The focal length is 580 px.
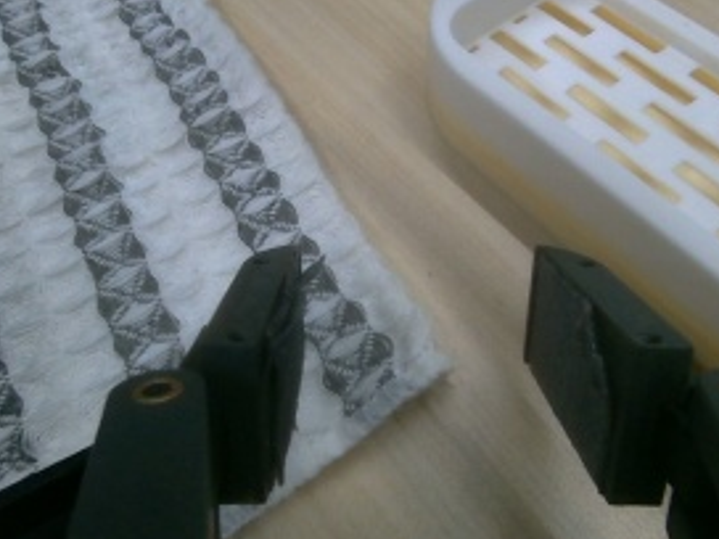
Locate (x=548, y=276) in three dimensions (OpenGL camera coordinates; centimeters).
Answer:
(3.0, -0.1, -9.1)

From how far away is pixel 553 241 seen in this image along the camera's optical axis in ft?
0.437

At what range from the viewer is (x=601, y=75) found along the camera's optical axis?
14.1 cm

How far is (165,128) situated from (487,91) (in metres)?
0.082

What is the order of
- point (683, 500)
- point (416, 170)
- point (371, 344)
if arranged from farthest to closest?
1. point (416, 170)
2. point (371, 344)
3. point (683, 500)

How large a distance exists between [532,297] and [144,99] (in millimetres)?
115

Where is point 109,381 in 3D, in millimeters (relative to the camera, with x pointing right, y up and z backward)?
(-51, -23, -118)

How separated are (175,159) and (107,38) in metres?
0.054

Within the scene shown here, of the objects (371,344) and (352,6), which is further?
(352,6)

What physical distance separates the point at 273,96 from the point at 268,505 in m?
0.099

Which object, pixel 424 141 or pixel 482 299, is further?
pixel 424 141

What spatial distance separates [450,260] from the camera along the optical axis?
0.132 metres

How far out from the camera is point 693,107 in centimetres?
13.5

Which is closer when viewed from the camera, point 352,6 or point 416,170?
point 416,170

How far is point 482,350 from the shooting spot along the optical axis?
0.401 ft

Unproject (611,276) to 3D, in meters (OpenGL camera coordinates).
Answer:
(0.038, -0.001, -0.086)

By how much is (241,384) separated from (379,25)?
0.445ft

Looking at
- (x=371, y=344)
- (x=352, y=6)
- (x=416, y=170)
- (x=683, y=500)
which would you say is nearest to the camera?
(x=683, y=500)

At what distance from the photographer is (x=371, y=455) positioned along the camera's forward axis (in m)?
0.114

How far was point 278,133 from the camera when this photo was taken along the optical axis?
14.4cm

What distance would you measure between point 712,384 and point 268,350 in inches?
2.06

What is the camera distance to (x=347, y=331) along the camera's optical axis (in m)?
0.120

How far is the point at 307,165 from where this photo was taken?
0.456ft
